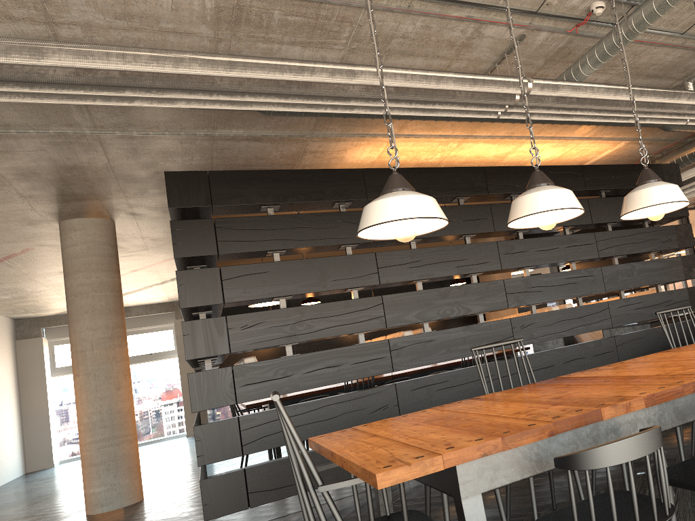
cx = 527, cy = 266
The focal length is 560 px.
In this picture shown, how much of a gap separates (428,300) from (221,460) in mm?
2008

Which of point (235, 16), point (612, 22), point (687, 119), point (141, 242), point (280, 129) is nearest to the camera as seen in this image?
point (235, 16)

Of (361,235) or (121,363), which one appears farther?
(121,363)

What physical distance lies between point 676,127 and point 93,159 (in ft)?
17.0

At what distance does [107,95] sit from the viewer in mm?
3042

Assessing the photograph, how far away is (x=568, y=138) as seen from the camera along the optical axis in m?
6.39

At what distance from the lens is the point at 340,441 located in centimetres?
217

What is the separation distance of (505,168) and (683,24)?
225cm

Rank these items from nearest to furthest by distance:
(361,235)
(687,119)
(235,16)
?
(361,235) < (235,16) < (687,119)

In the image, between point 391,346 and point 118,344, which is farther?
point 118,344

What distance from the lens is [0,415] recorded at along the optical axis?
33.5ft

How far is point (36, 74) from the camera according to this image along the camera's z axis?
2739 millimetres

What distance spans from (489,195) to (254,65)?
2.88 m

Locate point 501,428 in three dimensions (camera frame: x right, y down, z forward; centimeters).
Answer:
(-8, 52, 182)

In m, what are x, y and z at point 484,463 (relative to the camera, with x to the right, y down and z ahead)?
(-0.12, 0.59, 1.67)

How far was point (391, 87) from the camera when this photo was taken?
3.62 m

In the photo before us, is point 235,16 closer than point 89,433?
Yes

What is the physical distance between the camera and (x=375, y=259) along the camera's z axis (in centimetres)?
498

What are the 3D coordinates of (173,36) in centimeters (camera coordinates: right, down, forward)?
(-204, -133, 326)

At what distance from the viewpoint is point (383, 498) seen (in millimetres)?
2225

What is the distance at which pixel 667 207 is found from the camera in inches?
119

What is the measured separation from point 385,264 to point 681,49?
310 centimetres

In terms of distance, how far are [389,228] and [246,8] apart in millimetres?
1781
